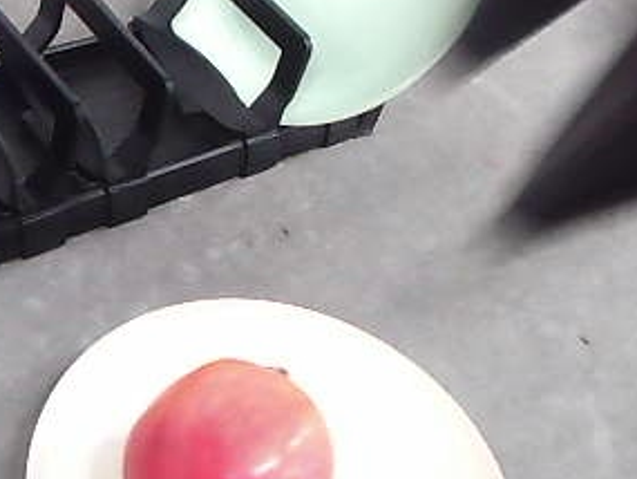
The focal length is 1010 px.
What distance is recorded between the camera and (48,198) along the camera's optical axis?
47.4cm

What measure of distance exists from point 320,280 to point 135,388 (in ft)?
0.430

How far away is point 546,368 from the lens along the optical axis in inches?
21.00

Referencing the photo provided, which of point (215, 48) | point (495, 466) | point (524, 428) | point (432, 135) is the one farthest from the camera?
point (432, 135)

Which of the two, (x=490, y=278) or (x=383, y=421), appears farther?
(x=490, y=278)

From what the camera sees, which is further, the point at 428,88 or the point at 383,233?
the point at 428,88

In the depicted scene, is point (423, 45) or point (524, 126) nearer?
point (423, 45)

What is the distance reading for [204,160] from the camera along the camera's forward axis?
1.753 feet

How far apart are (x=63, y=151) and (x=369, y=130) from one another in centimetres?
21.9

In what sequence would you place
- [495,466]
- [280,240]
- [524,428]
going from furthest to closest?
[280,240], [524,428], [495,466]

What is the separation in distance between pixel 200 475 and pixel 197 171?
0.217 metres

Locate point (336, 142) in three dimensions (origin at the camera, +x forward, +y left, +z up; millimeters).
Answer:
(608, -10, 57)

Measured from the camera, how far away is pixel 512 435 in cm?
49.6

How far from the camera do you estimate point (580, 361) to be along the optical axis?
21.42 inches

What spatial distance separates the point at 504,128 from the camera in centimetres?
66.9

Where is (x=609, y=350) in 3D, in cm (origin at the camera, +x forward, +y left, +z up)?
(55.6, -15.3, -6.0)

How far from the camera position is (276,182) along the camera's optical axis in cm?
57.1

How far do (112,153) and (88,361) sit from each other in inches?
4.92

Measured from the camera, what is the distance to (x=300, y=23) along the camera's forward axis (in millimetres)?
588

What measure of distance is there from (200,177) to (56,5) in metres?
0.114

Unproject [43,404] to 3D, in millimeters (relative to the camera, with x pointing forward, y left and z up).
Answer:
(426, 119, -71)

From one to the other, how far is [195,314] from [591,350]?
0.220m

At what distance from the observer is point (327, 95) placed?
0.562 meters
